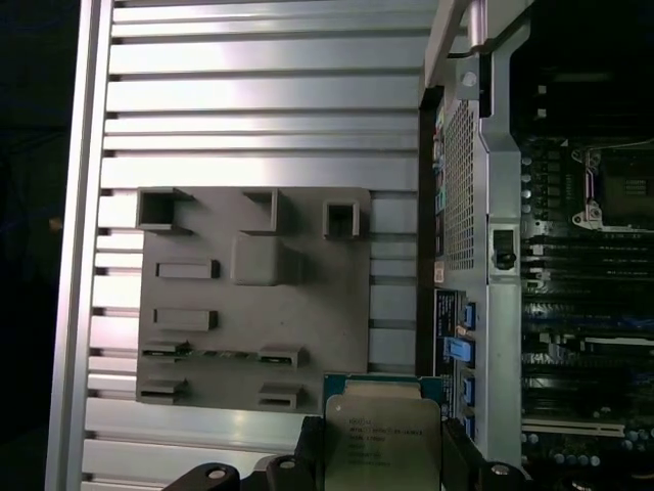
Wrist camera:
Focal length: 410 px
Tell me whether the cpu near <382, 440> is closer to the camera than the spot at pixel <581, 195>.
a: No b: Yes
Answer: b
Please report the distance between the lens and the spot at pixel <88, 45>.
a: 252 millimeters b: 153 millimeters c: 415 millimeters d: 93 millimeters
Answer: c
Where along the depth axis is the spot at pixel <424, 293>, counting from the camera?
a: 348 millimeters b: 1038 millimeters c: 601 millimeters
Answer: a
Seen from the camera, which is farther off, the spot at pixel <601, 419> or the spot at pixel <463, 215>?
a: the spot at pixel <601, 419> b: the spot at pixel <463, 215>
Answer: a
